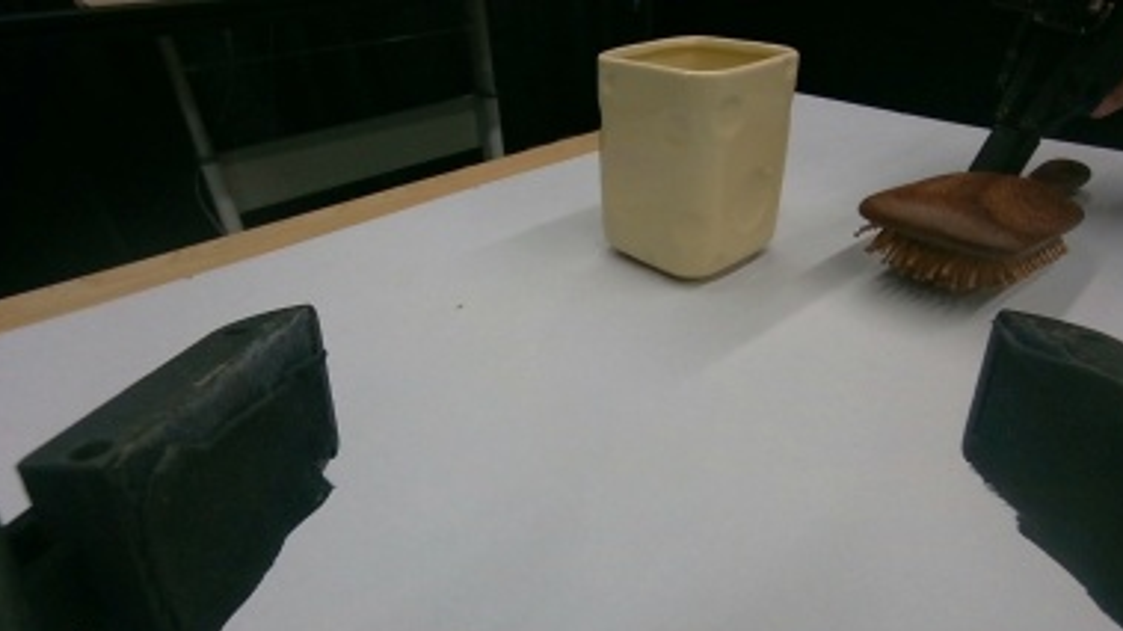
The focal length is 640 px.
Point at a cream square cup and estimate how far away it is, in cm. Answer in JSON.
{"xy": [694, 90], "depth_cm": 28.8}
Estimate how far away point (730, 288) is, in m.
0.345
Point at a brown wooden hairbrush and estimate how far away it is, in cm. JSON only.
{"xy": [967, 229], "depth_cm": 30.8}
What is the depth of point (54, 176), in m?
1.299
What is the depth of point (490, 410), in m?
0.267
